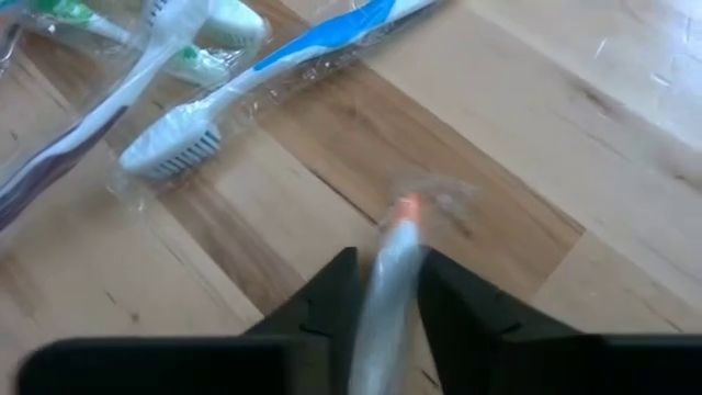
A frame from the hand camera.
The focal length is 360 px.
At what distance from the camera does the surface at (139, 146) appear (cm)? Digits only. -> 11.0
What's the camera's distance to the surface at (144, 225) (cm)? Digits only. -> 11.9
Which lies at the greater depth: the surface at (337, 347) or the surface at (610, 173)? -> surface at (610, 173)
